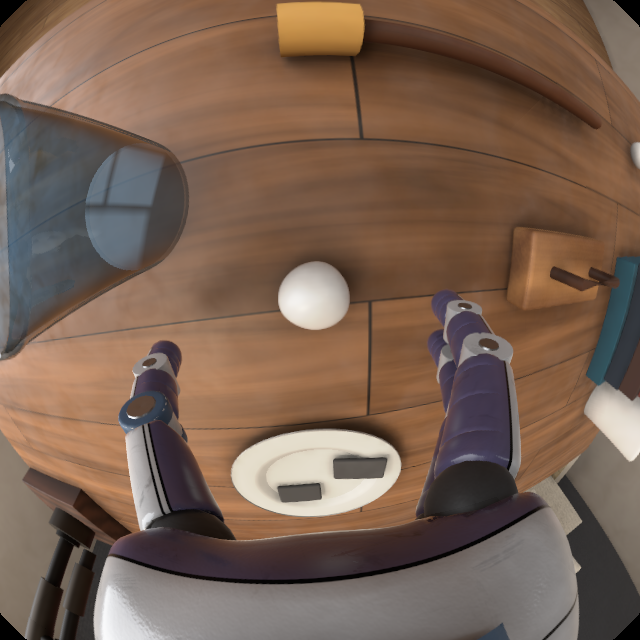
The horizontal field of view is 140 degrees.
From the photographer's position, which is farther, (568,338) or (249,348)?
(568,338)

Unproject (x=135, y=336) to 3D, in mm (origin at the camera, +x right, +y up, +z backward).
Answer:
(-135, -12, -158)

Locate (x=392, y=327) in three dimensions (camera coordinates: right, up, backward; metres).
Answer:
(0.049, -0.005, -0.173)

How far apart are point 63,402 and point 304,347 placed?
28.3cm

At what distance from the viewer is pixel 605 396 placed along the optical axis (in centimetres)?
23.6

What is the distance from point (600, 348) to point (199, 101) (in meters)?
0.501

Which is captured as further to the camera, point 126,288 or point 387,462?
point 387,462

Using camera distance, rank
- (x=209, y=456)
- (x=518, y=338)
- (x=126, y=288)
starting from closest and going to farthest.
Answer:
(x=126, y=288) → (x=518, y=338) → (x=209, y=456)

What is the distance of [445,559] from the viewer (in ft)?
0.065

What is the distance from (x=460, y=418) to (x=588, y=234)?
284 millimetres

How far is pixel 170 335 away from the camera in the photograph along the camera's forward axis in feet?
0.527

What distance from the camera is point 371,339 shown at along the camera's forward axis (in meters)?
0.175

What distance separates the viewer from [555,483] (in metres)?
0.912

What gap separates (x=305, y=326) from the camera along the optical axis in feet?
0.443

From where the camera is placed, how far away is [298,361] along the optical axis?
17.7 centimetres

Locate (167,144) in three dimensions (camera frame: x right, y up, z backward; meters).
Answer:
(-0.090, 0.104, -0.112)

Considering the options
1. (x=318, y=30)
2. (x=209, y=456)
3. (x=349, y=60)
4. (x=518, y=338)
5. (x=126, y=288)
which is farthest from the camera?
(x=209, y=456)

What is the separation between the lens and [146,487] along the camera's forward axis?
43 millimetres

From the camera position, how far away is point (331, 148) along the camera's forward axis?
0.124m

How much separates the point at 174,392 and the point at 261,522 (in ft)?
1.039

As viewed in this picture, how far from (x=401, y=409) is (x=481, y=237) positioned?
150 millimetres

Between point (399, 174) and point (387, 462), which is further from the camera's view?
point (387, 462)

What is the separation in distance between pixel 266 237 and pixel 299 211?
24 mm
